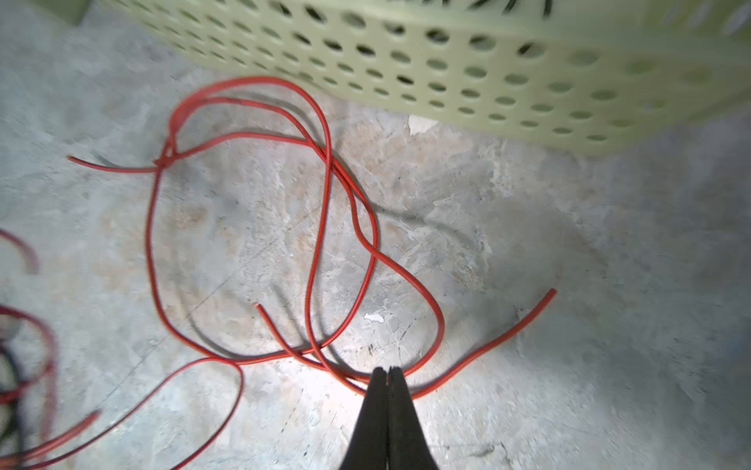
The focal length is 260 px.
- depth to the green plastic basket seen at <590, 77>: 9.3 centimetres
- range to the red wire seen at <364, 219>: 16.3 centimetres
